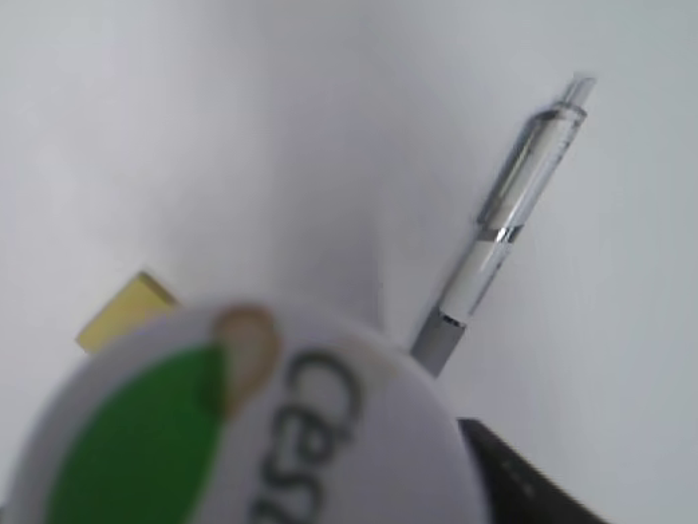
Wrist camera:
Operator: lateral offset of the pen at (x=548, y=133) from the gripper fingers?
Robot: right: 0.088 m
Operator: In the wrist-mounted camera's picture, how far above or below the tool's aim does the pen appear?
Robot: up: 0.043 m
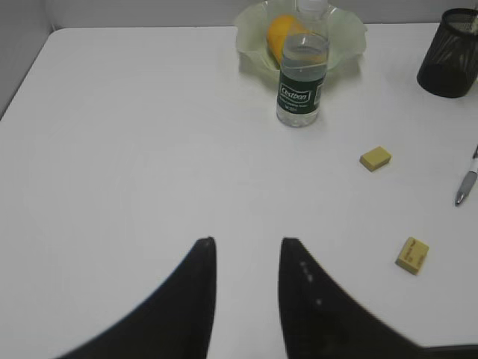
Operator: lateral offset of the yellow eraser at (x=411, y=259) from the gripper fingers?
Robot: right: 0.166 m
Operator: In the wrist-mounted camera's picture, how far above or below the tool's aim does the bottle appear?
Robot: up: 0.051 m
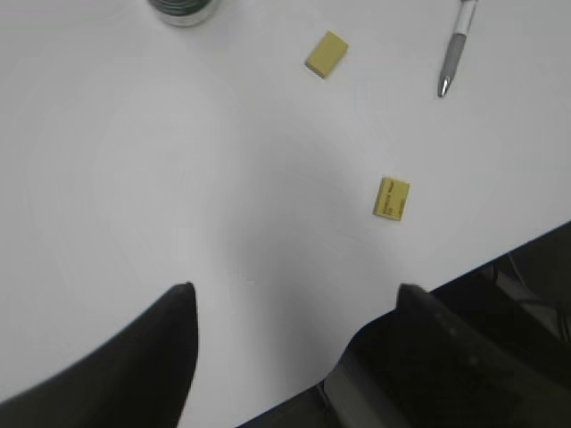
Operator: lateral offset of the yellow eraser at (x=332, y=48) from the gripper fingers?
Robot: right: 0.033 m
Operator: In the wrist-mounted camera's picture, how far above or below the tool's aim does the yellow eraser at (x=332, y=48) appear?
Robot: up: 0.059 m
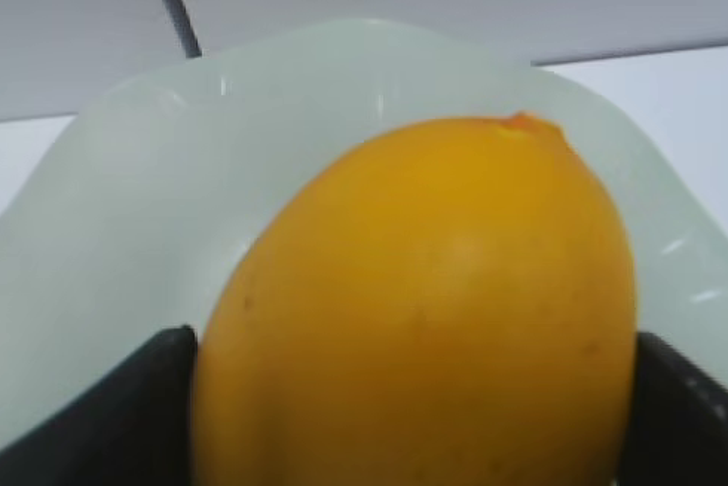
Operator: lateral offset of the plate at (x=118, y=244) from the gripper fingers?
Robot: left: 0.067 m
